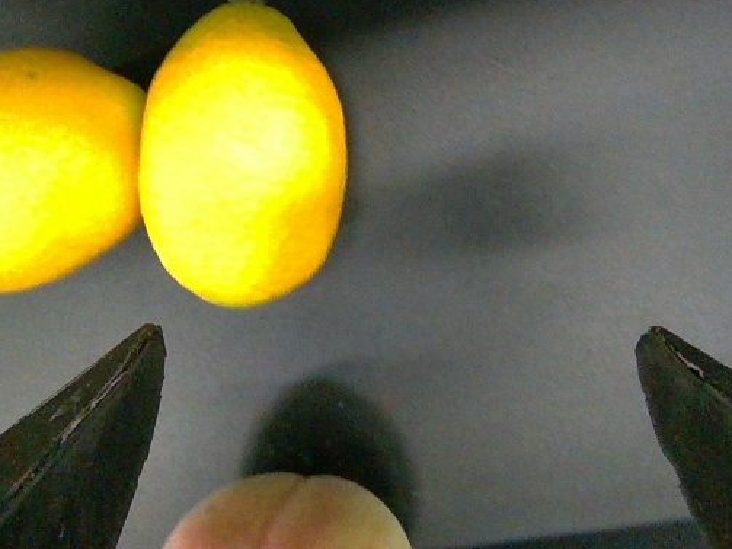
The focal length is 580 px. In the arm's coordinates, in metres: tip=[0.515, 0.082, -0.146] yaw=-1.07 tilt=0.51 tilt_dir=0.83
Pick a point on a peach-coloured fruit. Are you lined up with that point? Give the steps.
Peach-coloured fruit: pixel (284, 519)
Going straight down, the gripper lands at: (422, 278)
Error right in the picture ≈ -0.034 m
Error up in the picture ≈ -0.065 m
Picture right, in the arm's axes = (cos(yaw), sin(yaw)) = (cos(-1.07), sin(-1.07)) = (0.480, -0.877)
Picture up, in the arm's axes = (-sin(yaw), cos(yaw)) = (0.877, 0.480)
Move = error right · picture right + error up · picture up = -0.034 · (0.480, -0.877) + (-0.065) · (0.877, 0.480) = (-0.073, -0.001) m
Target = tip + move = (0.515, 0.082) + (-0.073, -0.001) = (0.442, 0.081) m
Distance to move = √((-0.073)² + (-0.001)²) = 0.073 m
Lined up (within 0.02 m)? 0.073 ≥ 0.02, so no
